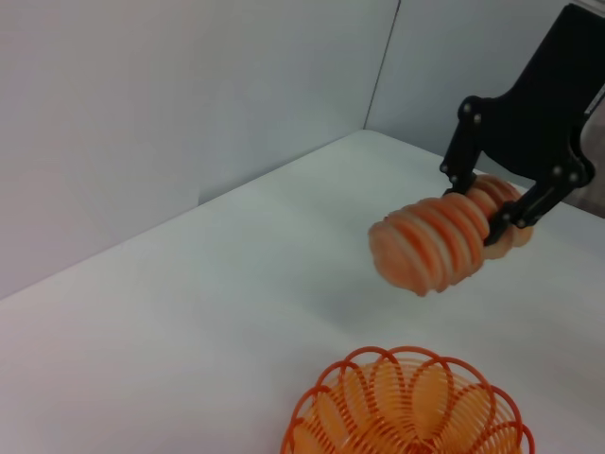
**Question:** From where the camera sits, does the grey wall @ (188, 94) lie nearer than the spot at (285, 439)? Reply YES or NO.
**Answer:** NO

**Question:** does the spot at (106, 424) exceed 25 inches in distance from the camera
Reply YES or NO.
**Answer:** NO

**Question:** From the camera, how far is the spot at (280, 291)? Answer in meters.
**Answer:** 0.502 meters

